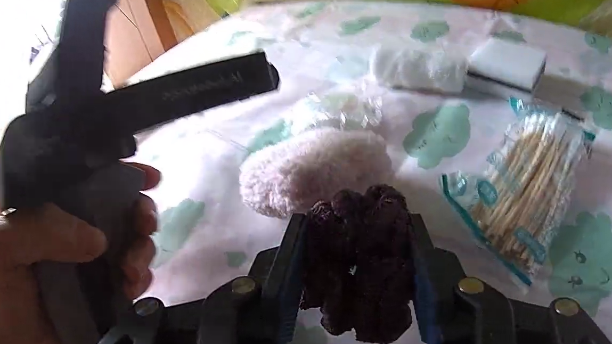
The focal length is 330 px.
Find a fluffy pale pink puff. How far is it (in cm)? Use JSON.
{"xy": [316, 172], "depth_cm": 16.0}
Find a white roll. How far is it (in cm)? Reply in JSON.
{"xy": [419, 71], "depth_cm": 25.5}
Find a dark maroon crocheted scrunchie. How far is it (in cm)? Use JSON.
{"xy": [358, 268], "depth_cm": 10.5}
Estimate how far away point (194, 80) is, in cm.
12.6
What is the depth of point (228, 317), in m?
0.063
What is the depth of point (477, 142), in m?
0.213
